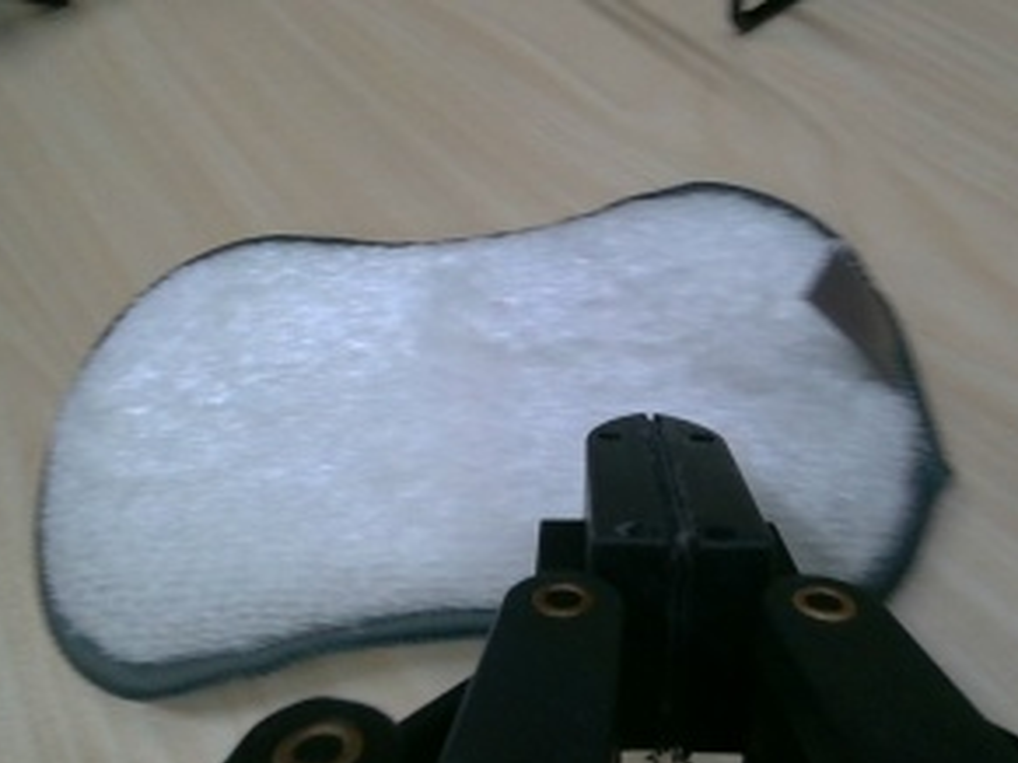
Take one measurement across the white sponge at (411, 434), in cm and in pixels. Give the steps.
True span ≈ 15.7 cm
Edges: (47, 491), (870, 364)
Span in pixels = √((870 − 47)² + (491 − 364)²) = 833 px
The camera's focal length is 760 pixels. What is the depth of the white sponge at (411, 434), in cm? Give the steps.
Distance = focal length × true span ÷ span in pixels = 760 × 15.7 ÷ 833 = 14.3 cm
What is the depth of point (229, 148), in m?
0.207
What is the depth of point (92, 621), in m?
0.132
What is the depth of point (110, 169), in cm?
20.9
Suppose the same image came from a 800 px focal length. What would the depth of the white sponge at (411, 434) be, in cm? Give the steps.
Distance = focal length × true span ÷ span in pixels = 800 × 15.7 ÷ 833 = 15.1 cm
